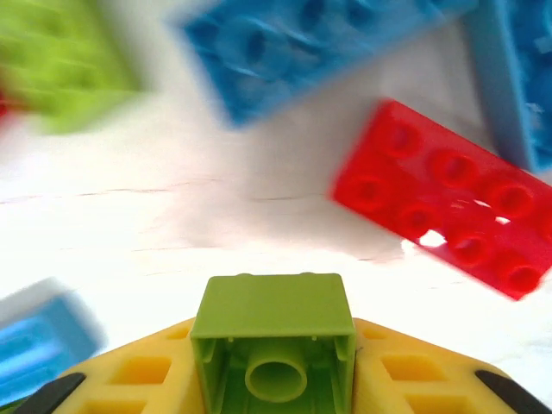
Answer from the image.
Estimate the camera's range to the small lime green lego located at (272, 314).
It's about 71 millimetres away.
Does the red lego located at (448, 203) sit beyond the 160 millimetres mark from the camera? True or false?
False
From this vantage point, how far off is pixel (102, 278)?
142 millimetres or so.
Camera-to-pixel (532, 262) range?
It's about 90 millimetres away.
